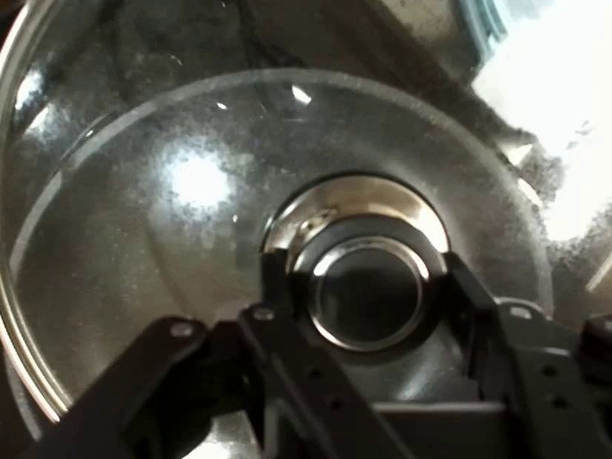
[request] What distance separates the spot at (403, 344) from the spot at (332, 392) (cm)? Round it.
[reply] 7
[request] Kindly provide the distance between the spot at (420, 327) and the spot at (369, 190). In cm, please. Round it.
[reply] 5
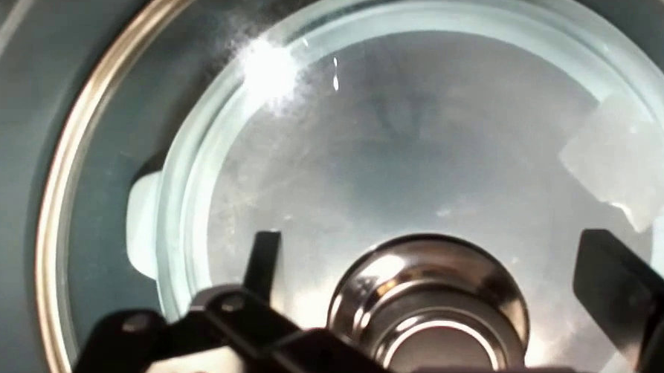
[request] What distance separates the spot at (177, 273) from the spot at (117, 40) (cm)? Round it.
[reply] 10
[request] Kindly provide the distance between the spot at (606, 184) and the spot at (196, 108). In cm, please. Round it.
[reply] 16
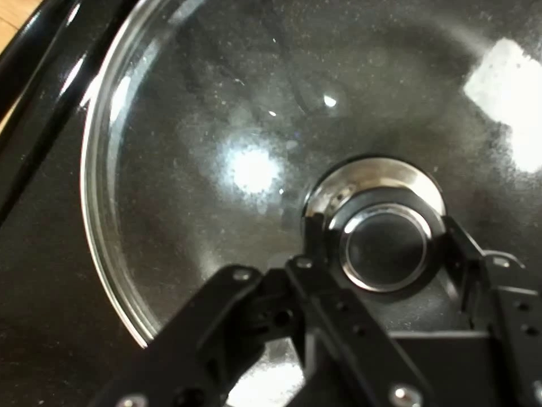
[request] What distance separates the spot at (341, 311) from the spot at (80, 157) (cm)? Round it.
[reply] 25
[request] Kindly provide the distance between the spot at (3, 234) and the spot at (143, 264). In cm, please. Round it.
[reply] 14
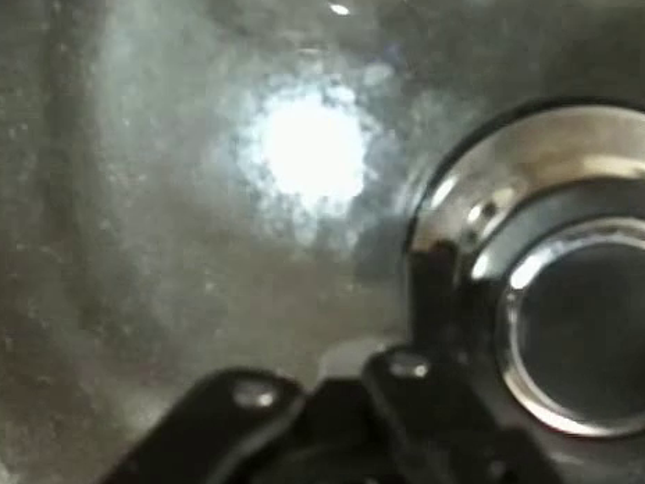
[request] What distance separates the spot at (292, 406) from the spot at (637, 14) (cm)? Round it.
[reply] 16
[request] Kindly provide the distance between the spot at (503, 445) and the spot at (9, 301). In cm, please. Round it.
[reply] 15
